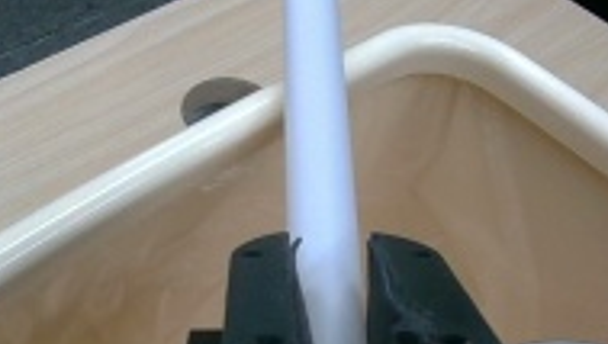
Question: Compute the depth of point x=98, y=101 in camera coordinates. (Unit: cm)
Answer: About 34.8 cm.

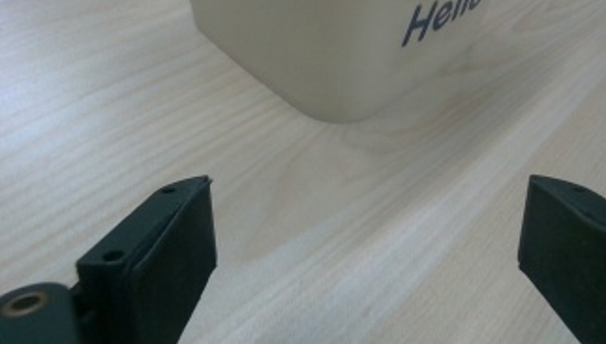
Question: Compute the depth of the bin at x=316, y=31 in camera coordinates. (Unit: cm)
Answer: About 17.4 cm.

